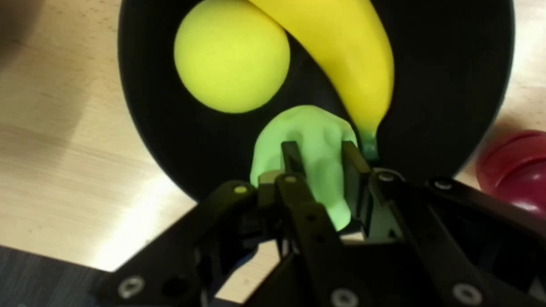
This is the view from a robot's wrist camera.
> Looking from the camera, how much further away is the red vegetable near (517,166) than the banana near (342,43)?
26 mm
